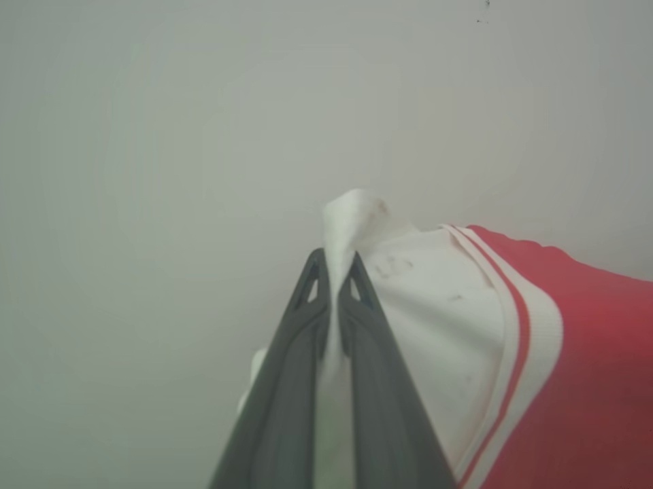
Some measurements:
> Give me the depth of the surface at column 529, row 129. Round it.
0.33m.
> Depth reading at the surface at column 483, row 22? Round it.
0.30m.
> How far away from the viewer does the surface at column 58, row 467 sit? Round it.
0.42m.
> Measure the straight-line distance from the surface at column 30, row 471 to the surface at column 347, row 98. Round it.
0.59m.
